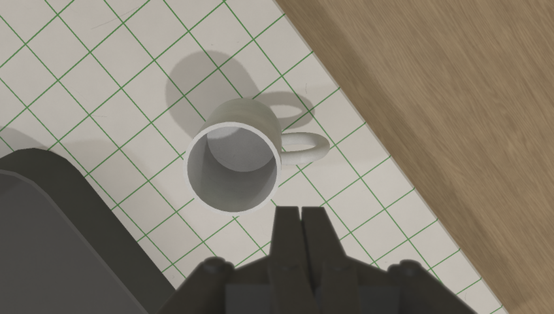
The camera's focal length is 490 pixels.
tool-frame move to the surface at x=256, y=80 = 2 cm to the left; 2 cm up; 28 cm forward.
TCP to the surface at x=285, y=105 along tool axis = 28 cm.
measured fingertip distance to the surface at x=132, y=186 = 32 cm.
claw tip to the mug distance = 28 cm.
